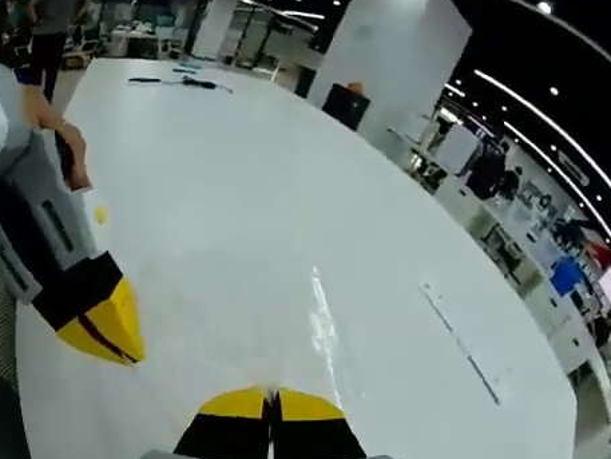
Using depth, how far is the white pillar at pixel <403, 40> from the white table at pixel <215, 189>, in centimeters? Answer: 239.7
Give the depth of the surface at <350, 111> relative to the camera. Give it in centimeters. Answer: 226.5
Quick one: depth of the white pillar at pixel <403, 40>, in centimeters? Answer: 194.8
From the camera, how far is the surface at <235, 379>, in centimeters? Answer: 22.7
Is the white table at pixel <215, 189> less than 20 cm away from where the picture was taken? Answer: no
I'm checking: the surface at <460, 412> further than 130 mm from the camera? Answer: yes
